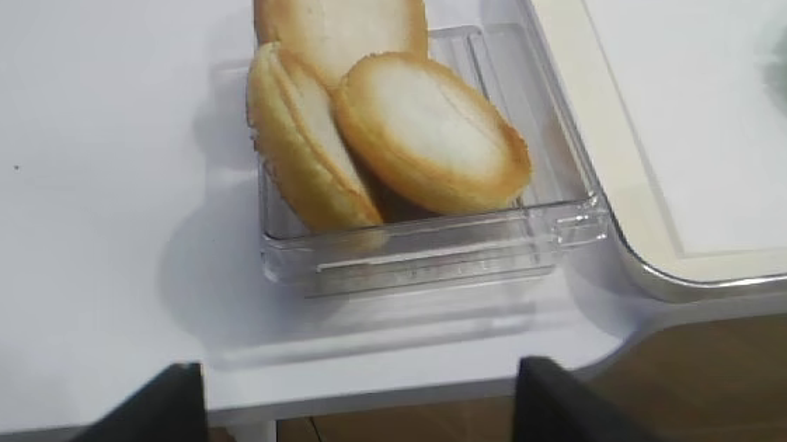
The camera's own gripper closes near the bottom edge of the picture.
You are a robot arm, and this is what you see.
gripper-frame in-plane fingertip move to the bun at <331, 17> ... left: 0.8 cm / up: 6.5 cm
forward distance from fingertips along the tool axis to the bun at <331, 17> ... 25.7 cm
